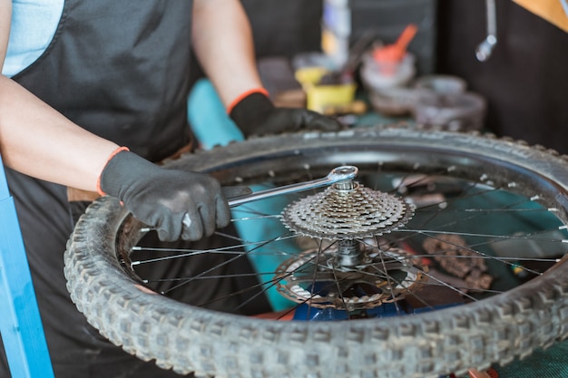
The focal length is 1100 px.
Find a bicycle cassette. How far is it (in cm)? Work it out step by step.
Position in the image: (347, 213)
Edges: (282, 217), (414, 208)
Size in the image = sqrt((414 - 282)**2 + (217 - 208)**2) = 132 px
True size ~ 16.2 cm
Distance = focal length * true size / size in the image = 1100 * 16.2 / 132 = 135.0 cm
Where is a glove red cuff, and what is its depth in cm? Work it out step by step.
Position in the image: (105, 164)
Edges: (97, 192), (120, 147)
Size in the image = sqrt((120 - 97)**2 + (192 - 147)**2) = 51 px
True size ~ 6.2 cm
Distance = focal length * true size / size in the image = 1100 * 6.2 / 51 = 133.7 cm
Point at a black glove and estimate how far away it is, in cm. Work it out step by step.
Position in the image: (166, 197)
Edges: (102, 169), (228, 223)
Size in the image = sqrt((228 - 102)**2 + (223 - 169)**2) = 137 px
True size ~ 15.9 cm
Distance = focal length * true size / size in the image = 1100 * 15.9 / 137 = 127.7 cm
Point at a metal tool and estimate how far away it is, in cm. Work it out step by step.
Position in the image: (299, 186)
Edges: (229, 204), (357, 169)
Size in the image = sqrt((357 - 229)**2 + (204 - 169)**2) = 133 px
True size ~ 16.4 cm
Distance = focal length * true size / size in the image = 1100 * 16.4 / 133 = 135.6 cm
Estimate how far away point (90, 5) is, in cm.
153.1
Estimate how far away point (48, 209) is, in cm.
165.0
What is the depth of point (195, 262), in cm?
175.5
